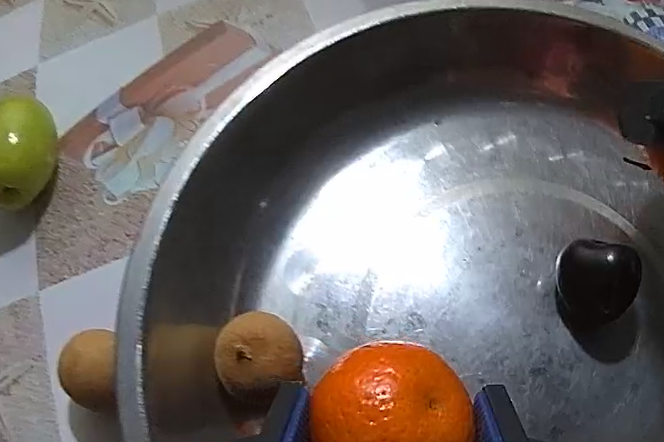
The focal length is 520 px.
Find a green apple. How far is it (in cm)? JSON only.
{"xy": [13, 151], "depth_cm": 15.0}
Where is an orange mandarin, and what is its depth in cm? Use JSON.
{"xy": [393, 426], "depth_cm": 10.6}
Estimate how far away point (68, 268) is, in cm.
16.6
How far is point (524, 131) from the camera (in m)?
0.19
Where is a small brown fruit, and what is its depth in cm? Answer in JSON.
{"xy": [257, 358], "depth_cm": 13.4}
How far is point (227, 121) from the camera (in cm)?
15.1
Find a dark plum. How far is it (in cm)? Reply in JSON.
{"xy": [597, 281], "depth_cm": 14.6}
